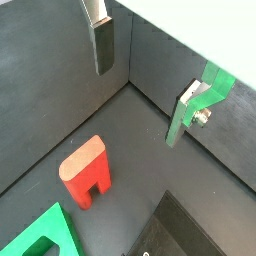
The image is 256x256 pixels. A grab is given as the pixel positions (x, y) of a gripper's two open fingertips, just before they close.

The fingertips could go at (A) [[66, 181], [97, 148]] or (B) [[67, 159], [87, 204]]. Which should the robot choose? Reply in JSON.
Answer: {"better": "B", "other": "too_narrow"}

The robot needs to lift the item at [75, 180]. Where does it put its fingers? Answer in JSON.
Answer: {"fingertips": [[62, 191], [108, 151]]}

